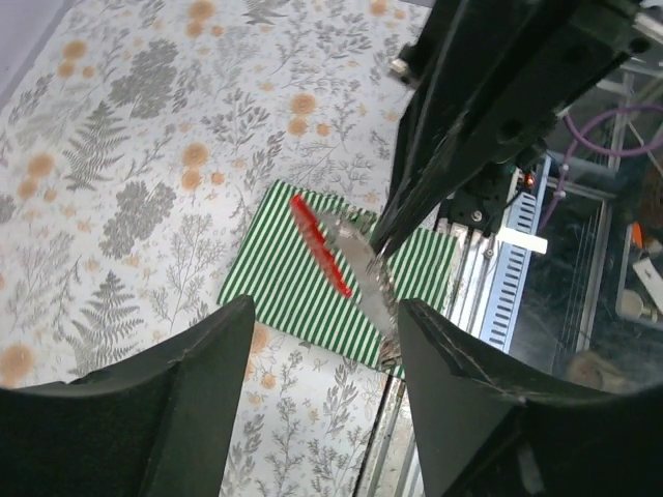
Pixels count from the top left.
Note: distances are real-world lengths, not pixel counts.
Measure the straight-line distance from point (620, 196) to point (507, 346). 28.0 cm.
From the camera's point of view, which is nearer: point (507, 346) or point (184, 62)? Point (507, 346).
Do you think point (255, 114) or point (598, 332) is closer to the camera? Point (598, 332).
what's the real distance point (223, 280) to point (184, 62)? 37.6 cm.
